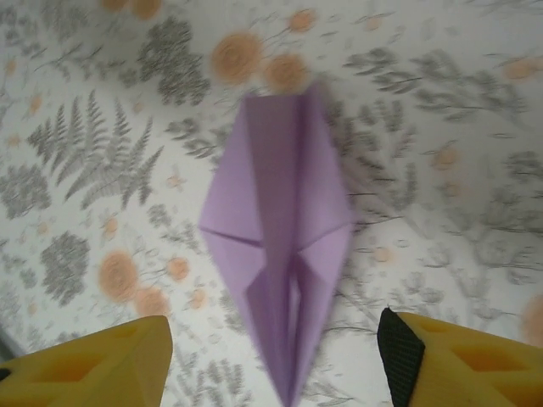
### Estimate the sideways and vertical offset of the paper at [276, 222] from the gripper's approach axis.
The gripper should go 1 mm right and 22 mm down.

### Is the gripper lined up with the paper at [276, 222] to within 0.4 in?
nope

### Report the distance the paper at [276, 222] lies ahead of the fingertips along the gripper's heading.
The paper at [276, 222] is 105 mm ahead.

